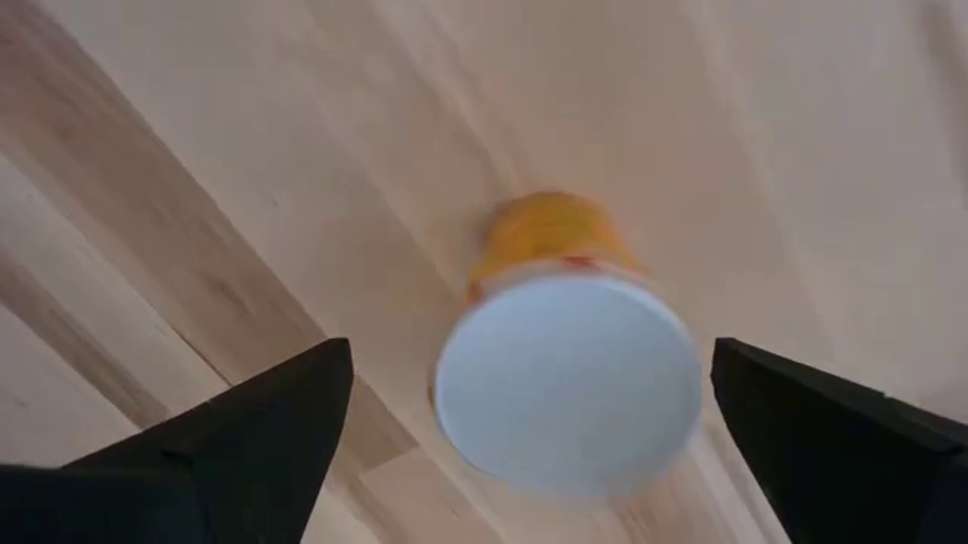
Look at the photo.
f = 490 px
how far r the fingers from the white cap @ (569, 390)
In inches, please.
Answer: 0.9 inches
